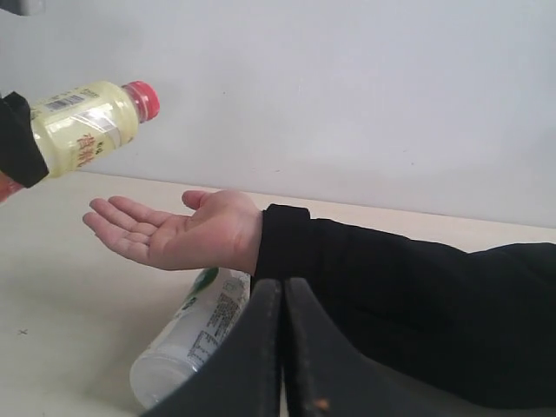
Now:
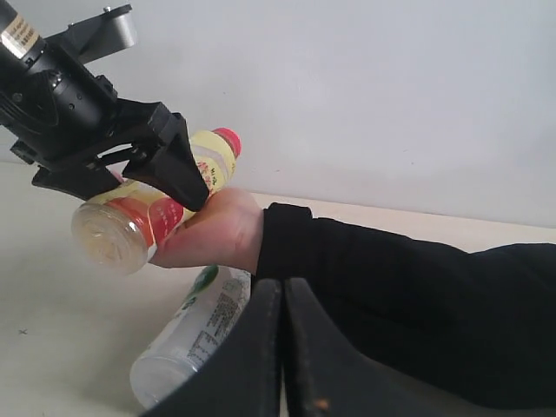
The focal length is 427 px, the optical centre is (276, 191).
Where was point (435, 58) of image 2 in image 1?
[434, 59]
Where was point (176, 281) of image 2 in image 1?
[176, 281]
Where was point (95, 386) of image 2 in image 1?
[95, 386]
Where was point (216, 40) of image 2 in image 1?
[215, 40]
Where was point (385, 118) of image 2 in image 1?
[384, 118]
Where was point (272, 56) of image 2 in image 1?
[271, 56]
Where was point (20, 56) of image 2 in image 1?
moved
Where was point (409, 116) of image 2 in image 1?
[408, 117]
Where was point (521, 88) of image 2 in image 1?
[520, 88]
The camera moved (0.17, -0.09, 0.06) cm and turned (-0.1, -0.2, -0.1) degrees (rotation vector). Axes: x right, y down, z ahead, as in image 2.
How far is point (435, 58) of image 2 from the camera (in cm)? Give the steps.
Same point in image 1: (434, 59)
Lens distortion: small
Corrected for the turn = (434, 59) rotated by (0.1, 0.2, 0.1) degrees = (436, 58)
Disparity in x = 436 - 435 = 1 px, too small to triangulate
Depth by eye: about 60.7 cm
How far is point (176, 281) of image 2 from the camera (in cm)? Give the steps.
Same point in image 1: (176, 281)
Lens distortion: small
Corrected for the turn = (176, 281) rotated by (0.1, 0.2, 0.1) degrees = (177, 280)
Disparity in x = 177 - 176 = 1 px, too small to triangulate
Depth by eye: about 49.4 cm
